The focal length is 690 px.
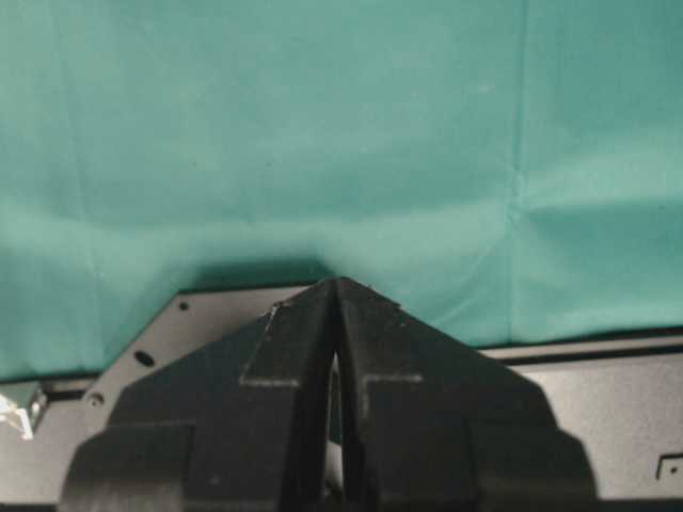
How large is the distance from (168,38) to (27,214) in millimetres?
119

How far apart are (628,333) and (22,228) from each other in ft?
1.155

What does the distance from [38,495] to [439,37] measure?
35.9 cm

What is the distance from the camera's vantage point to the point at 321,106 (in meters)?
0.354

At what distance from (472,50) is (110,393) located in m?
0.267

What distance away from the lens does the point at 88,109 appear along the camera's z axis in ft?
1.133

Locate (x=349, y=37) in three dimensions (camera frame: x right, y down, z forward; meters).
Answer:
(0.006, -0.113, 0.343)

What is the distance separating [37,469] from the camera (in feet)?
1.389

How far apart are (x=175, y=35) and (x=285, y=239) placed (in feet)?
0.385

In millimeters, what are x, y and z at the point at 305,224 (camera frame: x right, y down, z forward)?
(-17, -22, 376)

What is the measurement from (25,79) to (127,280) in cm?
11.4

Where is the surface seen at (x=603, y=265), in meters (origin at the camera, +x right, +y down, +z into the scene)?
(0.154, 0.000, 0.402)

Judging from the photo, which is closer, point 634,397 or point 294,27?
point 294,27

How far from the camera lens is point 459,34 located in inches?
13.64

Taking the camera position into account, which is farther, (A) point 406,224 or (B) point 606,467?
(B) point 606,467

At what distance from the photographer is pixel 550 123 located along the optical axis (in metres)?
0.368

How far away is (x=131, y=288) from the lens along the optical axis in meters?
0.382

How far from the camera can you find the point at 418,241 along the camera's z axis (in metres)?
0.386

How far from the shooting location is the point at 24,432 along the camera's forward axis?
1.272 ft

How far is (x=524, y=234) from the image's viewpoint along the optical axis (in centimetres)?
39.0

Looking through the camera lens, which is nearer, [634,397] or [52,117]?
[52,117]
